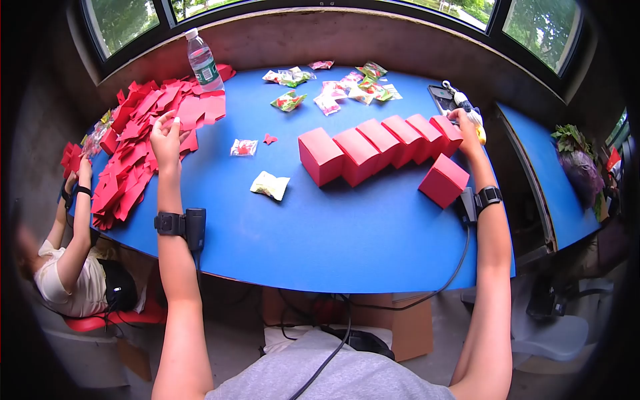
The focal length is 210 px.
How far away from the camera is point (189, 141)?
16.17 inches

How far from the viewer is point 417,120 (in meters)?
0.348

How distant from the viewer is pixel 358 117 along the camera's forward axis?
0.449 meters

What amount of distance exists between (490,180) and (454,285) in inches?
8.35

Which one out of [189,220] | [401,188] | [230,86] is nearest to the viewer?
[189,220]

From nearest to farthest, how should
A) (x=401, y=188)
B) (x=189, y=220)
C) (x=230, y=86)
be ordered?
(x=189, y=220) < (x=401, y=188) < (x=230, y=86)

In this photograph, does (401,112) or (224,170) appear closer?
(224,170)

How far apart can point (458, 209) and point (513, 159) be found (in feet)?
4.406

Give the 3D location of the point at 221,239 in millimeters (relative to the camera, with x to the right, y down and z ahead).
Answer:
(-176, 85, 318)

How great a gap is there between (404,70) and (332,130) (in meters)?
0.380

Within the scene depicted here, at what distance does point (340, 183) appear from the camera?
0.366 metres

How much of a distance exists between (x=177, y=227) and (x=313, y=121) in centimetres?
34.9

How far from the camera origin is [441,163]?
0.302m

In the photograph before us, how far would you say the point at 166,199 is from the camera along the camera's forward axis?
0.260 m

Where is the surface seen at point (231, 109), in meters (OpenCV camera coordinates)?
(-0.238, -0.208, 0.467)

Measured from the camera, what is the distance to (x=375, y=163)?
32.8 cm

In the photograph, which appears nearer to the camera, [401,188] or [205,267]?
[205,267]

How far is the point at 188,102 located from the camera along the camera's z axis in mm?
359

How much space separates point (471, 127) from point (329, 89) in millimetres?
349

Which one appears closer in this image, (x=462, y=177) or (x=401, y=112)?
(x=462, y=177)

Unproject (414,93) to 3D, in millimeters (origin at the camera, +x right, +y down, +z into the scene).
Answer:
(257, -271, 492)

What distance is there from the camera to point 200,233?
293 millimetres

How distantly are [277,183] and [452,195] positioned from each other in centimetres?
30.4
